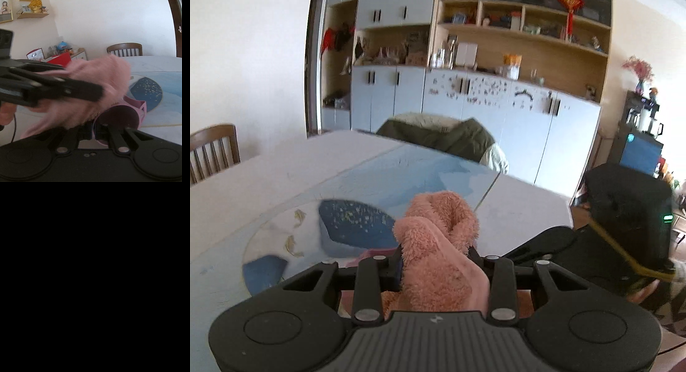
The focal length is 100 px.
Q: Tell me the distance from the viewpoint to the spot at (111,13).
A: About 40.0 in.
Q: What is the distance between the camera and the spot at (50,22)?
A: About 46.1 in.
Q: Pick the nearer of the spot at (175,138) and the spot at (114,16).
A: The spot at (175,138).
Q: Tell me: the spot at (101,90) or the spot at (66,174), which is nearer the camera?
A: The spot at (66,174).
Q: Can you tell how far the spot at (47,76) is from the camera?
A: About 3.3 in.
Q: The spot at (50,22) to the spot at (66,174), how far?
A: About 64.2 in.
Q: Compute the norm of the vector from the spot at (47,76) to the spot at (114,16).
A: About 53.6 in.
